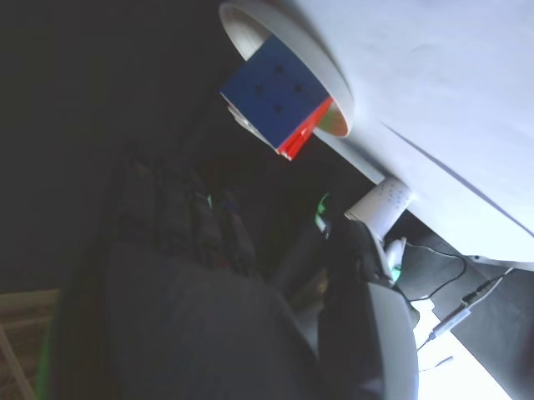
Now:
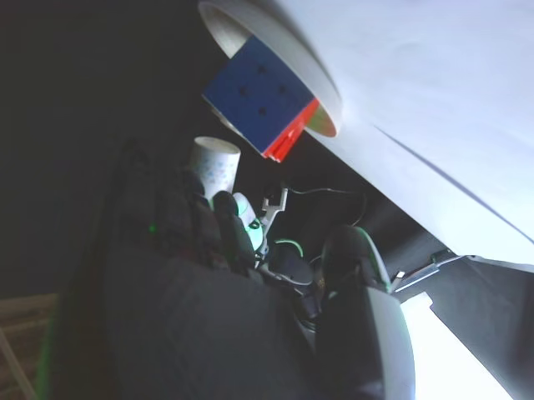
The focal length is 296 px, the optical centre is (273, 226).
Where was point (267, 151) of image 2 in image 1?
[280, 147]
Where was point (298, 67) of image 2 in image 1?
[314, 66]
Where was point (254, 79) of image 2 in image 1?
[271, 78]
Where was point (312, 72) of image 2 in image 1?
[327, 72]
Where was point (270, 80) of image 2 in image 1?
[286, 79]
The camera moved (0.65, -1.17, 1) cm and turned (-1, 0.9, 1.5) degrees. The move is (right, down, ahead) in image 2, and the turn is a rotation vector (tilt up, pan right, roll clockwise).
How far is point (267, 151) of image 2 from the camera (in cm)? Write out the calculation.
Match in image 1: (280, 147)
Lens distortion: small
With the camera's turn undone = (280, 147) rotated by (1, -0.9, -1.5) degrees = (273, 141)
Disparity in y = 141 - 151 = -10 px
Pixels from centre = 141 - 226 = -85 px
Depth = (focal length · move down - pixels from centre · move ahead) / disparity = (296 · (-1.17) - (-85) · 1) / (-10) = (-346.32 - (-85)) / (-10) = -261.32 / (-10) = 26.1 cm
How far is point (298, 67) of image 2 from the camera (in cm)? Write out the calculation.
Match in image 1: (314, 66)
Lens distortion: too large to triangulate
Estimated depth ≈ 20.4 cm
